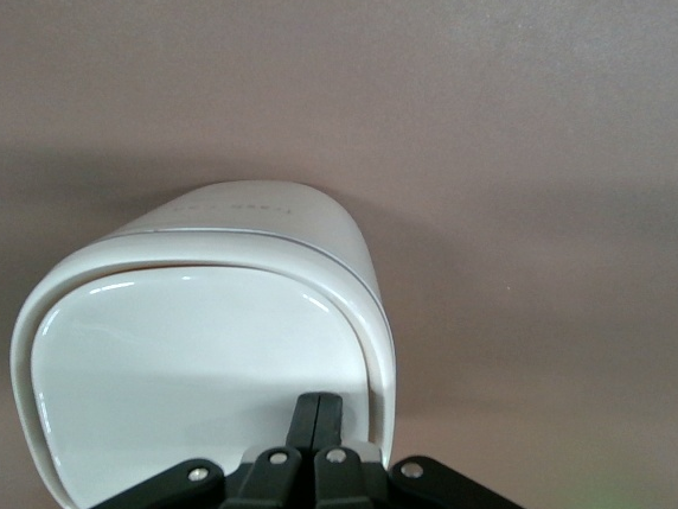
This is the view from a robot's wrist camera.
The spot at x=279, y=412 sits 0.15 m from the camera.
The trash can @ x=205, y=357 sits 0.14 m from the camera.
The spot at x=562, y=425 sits 0.32 m from the camera.
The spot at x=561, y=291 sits 0.28 m from the camera.
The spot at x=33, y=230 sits 0.27 m from the camera.
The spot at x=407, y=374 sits 0.30 m from the camera.
